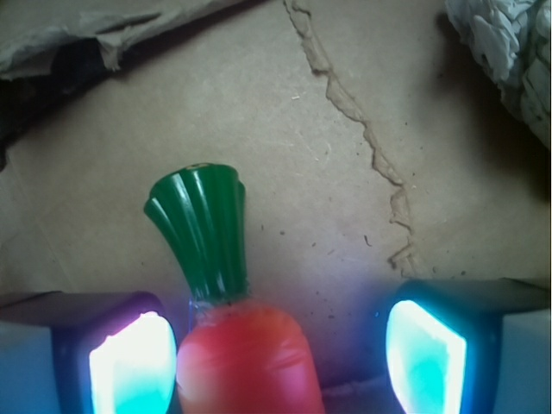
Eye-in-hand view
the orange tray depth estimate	Can't see any orange tray.
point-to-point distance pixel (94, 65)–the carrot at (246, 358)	7.8 centimetres.
